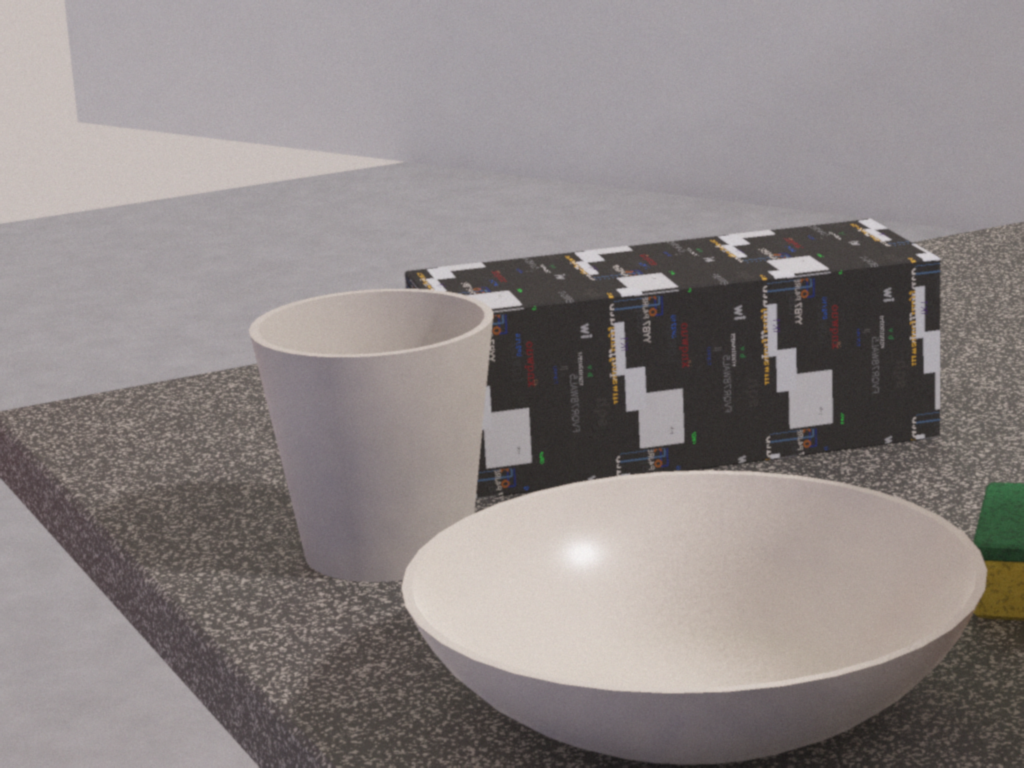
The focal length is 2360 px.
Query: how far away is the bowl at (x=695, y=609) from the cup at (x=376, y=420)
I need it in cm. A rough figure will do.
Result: I get 12 cm.
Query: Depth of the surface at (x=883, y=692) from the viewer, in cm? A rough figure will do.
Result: Depth: 64 cm.
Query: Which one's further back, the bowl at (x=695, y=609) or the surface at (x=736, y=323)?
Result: My answer is the surface at (x=736, y=323).
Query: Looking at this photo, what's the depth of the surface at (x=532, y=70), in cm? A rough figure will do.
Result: Depth: 523 cm.
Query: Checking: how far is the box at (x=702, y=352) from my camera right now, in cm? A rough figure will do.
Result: About 90 cm from the camera.
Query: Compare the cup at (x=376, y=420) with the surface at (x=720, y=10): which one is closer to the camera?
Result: The cup at (x=376, y=420) sits closer.
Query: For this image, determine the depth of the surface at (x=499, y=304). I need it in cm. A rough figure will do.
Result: Looks like 88 cm.
